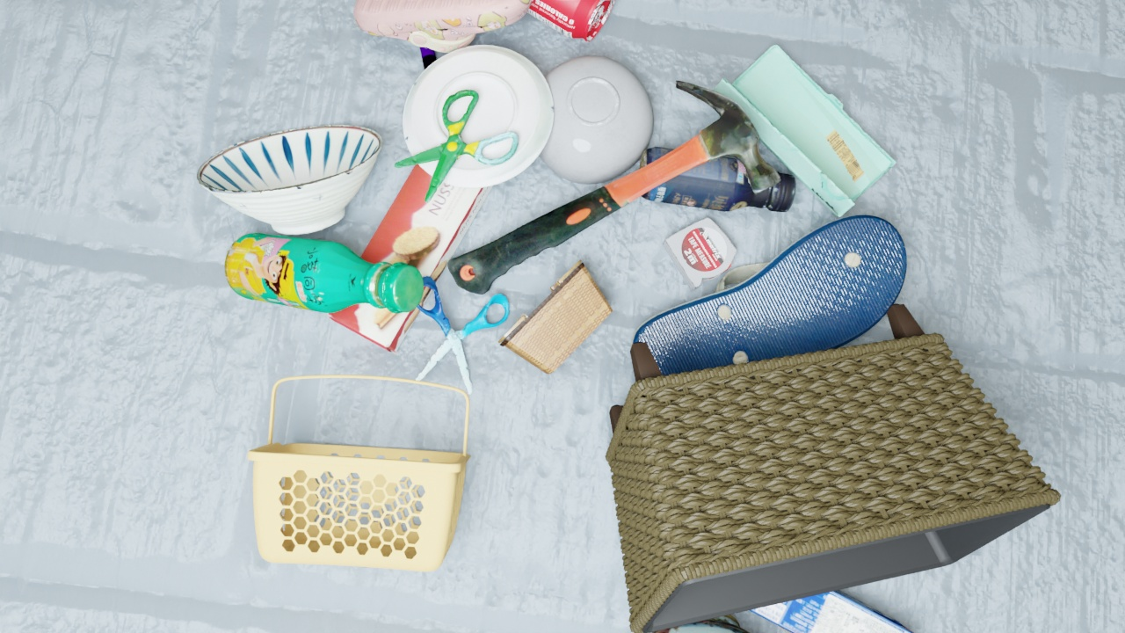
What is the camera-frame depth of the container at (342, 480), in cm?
74.9
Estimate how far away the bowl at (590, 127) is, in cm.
84.2
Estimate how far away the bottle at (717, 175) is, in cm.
83.8
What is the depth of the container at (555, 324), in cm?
81.1
